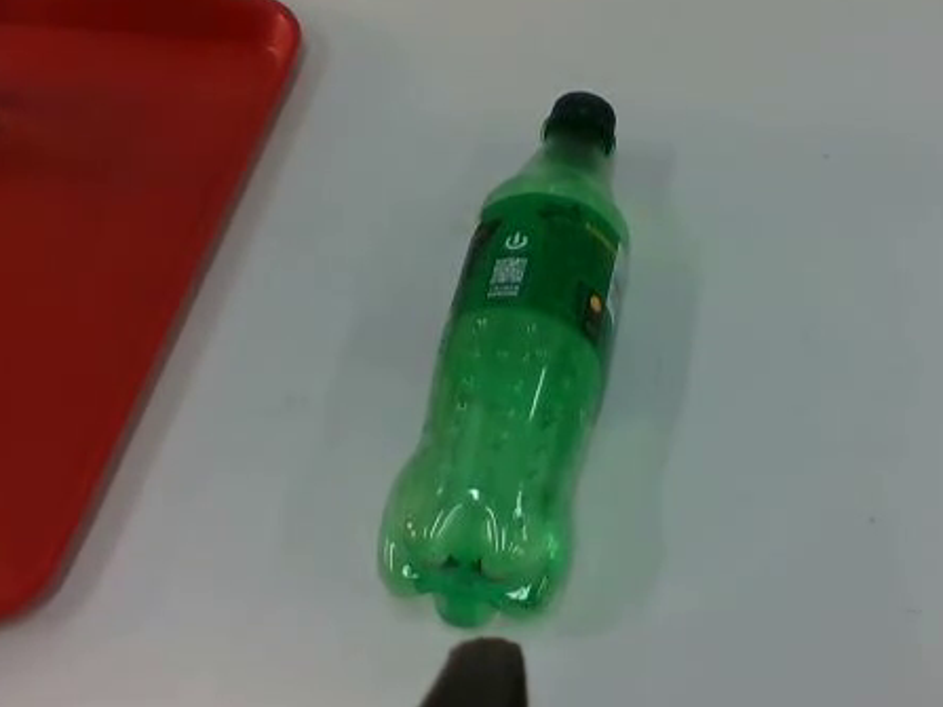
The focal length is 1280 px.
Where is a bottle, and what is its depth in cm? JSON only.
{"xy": [479, 503], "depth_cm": 41.2}
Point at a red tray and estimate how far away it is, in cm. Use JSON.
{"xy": [66, 233], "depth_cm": 56.3}
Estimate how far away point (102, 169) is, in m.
0.589
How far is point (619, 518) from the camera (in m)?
0.464
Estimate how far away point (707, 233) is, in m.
0.559
